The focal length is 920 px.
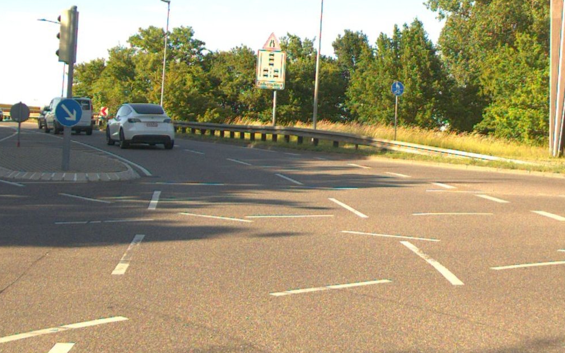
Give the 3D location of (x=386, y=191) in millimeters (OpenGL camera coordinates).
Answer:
(2215, -294, -19595)

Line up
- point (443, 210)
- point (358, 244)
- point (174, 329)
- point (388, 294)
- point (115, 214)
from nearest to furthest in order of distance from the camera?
point (174, 329)
point (388, 294)
point (358, 244)
point (115, 214)
point (443, 210)

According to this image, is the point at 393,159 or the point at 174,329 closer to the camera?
the point at 174,329

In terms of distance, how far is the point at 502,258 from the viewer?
425 inches

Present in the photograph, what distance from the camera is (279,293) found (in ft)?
27.6

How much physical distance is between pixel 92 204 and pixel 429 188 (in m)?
8.26

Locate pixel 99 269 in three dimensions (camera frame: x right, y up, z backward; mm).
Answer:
(-1803, -877, -9323)

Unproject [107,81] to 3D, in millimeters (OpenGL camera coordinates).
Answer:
(-13601, 7091, -72417)

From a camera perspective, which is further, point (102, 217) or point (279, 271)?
point (102, 217)

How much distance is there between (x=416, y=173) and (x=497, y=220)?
10662 millimetres

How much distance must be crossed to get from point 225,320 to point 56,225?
20.5 ft

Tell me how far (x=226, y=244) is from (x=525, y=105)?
6994cm

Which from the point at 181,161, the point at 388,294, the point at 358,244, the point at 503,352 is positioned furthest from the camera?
the point at 181,161

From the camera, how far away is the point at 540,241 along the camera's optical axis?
485 inches

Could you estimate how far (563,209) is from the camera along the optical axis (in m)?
16.9

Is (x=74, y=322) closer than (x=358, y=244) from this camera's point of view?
Yes

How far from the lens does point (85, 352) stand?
6.21m

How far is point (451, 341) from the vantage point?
21.6ft

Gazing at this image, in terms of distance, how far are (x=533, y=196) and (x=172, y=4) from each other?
44.8 m

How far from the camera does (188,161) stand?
90.7 feet

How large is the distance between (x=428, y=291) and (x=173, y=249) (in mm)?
3491

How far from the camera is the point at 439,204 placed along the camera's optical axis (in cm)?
1719

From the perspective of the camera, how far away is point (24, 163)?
75.1 feet
